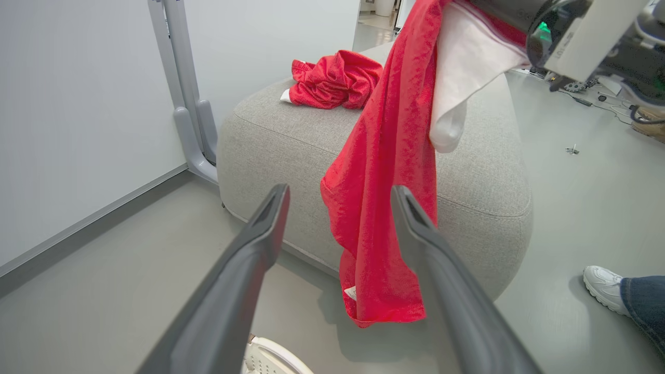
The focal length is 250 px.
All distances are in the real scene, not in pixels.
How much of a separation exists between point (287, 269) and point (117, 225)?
464mm

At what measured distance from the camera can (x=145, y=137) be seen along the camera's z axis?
59.8cm

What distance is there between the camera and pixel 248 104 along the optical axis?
1.568 feet

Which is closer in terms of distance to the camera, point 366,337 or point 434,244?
point 434,244

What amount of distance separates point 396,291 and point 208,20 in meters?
0.746

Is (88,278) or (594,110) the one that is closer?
(88,278)

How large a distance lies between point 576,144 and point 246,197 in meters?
1.729

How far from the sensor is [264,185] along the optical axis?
454 millimetres

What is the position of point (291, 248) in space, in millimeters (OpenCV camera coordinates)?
(-91, 112, 548)

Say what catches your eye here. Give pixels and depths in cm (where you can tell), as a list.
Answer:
- grey metal frame leg (187, 104): 65.9 cm
- hanging garment (384, 182)

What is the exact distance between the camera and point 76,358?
1.350ft

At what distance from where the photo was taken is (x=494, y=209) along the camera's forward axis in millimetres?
331

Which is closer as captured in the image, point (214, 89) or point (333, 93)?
point (333, 93)

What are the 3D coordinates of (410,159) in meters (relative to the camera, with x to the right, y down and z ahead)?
(0.070, -0.035, 0.233)

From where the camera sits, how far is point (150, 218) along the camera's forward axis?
0.663 m

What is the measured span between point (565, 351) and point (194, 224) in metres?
0.910

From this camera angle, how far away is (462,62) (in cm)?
19.7

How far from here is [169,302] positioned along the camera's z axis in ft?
1.678
